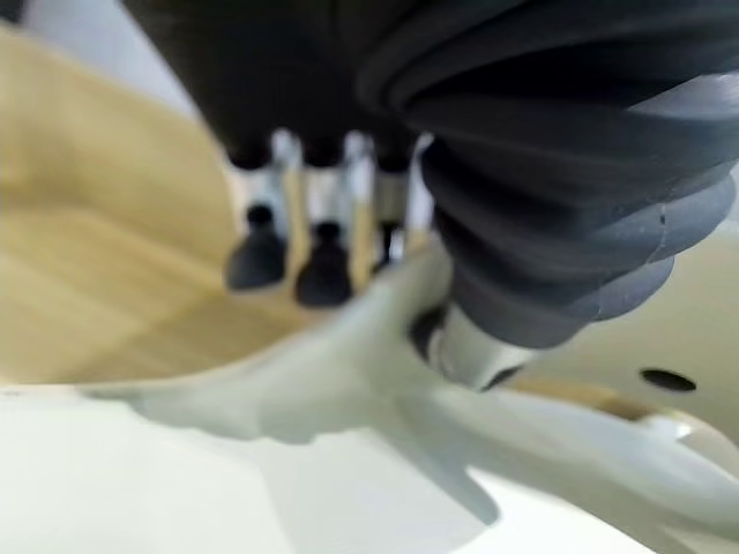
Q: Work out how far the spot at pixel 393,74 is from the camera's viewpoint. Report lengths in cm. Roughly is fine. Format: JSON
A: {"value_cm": 6}
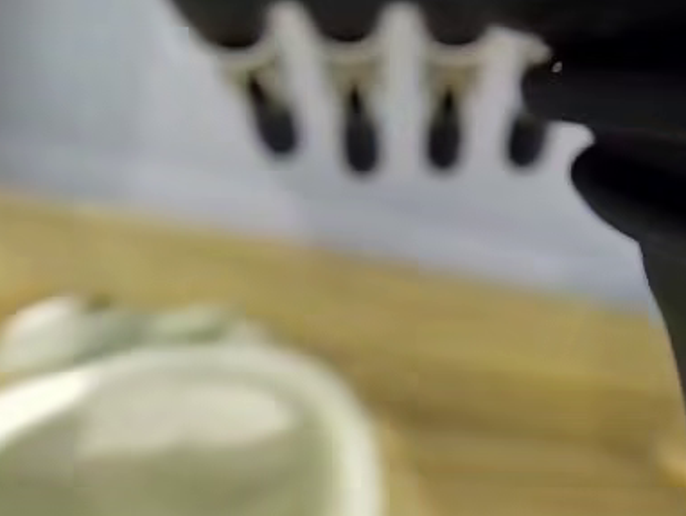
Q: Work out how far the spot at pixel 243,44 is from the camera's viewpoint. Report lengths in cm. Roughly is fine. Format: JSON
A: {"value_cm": 11}
